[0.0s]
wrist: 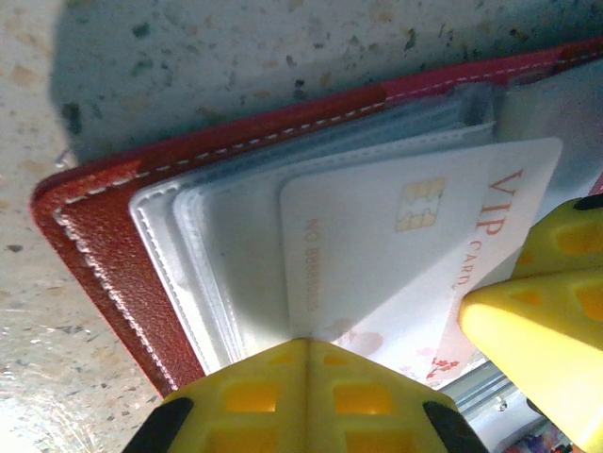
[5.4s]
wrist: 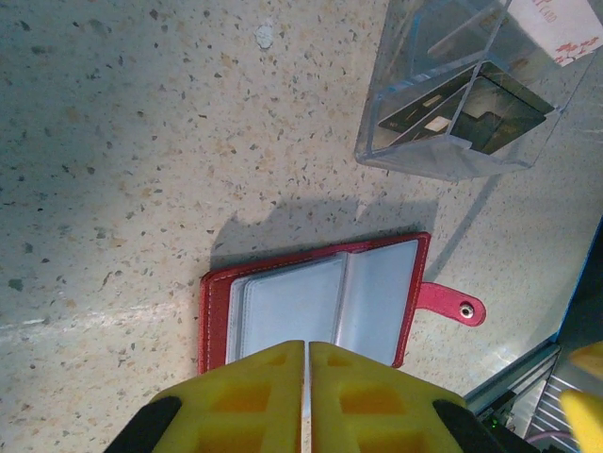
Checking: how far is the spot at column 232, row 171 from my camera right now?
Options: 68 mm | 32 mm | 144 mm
144 mm
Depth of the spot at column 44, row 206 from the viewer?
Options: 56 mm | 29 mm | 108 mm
108 mm
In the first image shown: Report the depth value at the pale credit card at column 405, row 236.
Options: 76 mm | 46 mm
76 mm
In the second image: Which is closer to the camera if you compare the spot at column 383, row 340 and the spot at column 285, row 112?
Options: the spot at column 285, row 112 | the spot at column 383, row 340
the spot at column 285, row 112
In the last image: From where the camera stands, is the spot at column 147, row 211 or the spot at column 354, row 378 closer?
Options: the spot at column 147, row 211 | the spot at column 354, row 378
the spot at column 354, row 378
